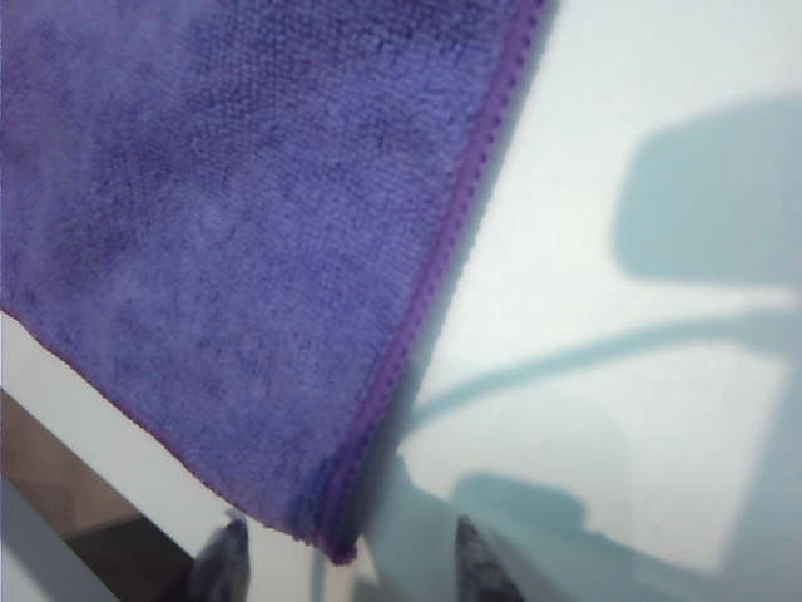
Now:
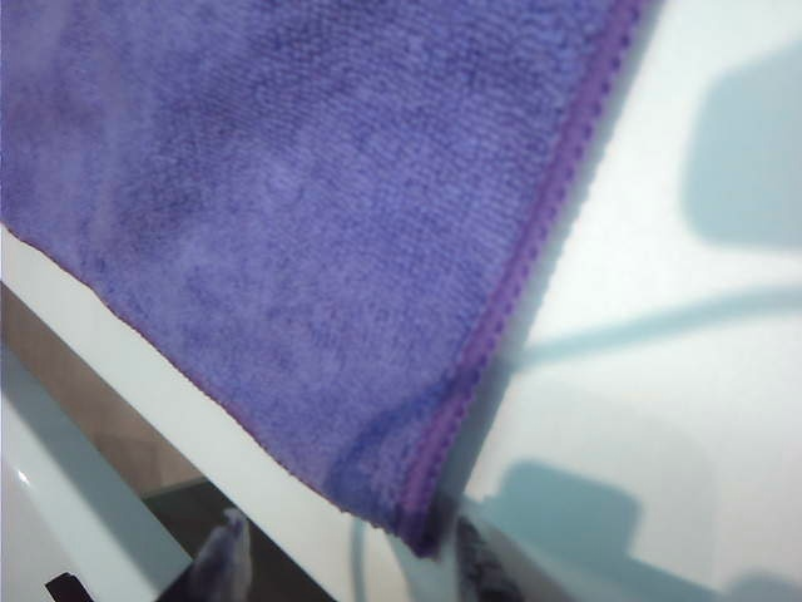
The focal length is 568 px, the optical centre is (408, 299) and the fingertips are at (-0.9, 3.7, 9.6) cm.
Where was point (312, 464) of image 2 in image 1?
[238, 484]
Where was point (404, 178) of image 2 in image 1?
[324, 223]
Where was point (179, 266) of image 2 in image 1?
[112, 299]
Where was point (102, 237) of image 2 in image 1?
[33, 271]
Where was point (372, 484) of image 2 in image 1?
[293, 498]
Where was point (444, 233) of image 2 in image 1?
[359, 272]
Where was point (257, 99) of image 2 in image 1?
[192, 149]
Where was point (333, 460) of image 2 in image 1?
[258, 479]
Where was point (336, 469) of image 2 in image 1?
[260, 487]
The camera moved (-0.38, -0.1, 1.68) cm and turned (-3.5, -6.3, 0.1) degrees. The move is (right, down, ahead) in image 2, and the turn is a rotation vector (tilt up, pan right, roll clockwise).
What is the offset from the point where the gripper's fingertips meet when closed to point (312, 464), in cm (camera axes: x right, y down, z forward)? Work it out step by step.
In image 1: (238, 484)
Lens distortion: small
Without the rotation = (238, 484) rotated by (3.5, 6.3, -0.1) degrees = (307, 442)
Disparity in y = 442 - 464 = -22 px
Pixels from centre = 442 - 299 = 143 px
Depth = (focal length · move down - pixels from centre · move ahead) / disparity = (568 · (-0.1) - 143 · 1.68) / (-22) = (-56.8 - 240.24) / (-22) = -297.04 / (-22) = 13.5 cm
Right of the camera = (x - centre x) · depth / focal length = (312 - 408) · 13.5 / 568 = -2.3 cm
Down from the camera = (y - centre y) · depth / focal length = (464 - 299) · 13.5 / 568 = 3.9 cm
Offset = (right, down, depth) - fingertips = (-2.3, 3.9, 13.5) - (-0.9, 3.7, 9.6) = (-1.4, 0.2, 3.9) cm
Would the fingertips close on that exact spot? no
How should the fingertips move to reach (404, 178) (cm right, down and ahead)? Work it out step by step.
In image 1: (324, 223)
Lens distortion: small, but the shift is too small to rely on once the turn is undone
Depth ≈ 10.9 cm
Right of the camera = (x - centre x) · depth / focal length = (404 - 408) · 10.9 / 568 = -0.1 cm
Down from the camera = (y - centre y) · depth / focal length = (178 - 299) · 10.9 / 568 = -2.3 cm
Offset = (right, down, depth) - fingertips = (-0.1, -2.3, 10.9) - (-0.9, 3.7, 9.6) = (0.8, -6.0, 1.3) cm
Would the fingertips close on that exact spot? no
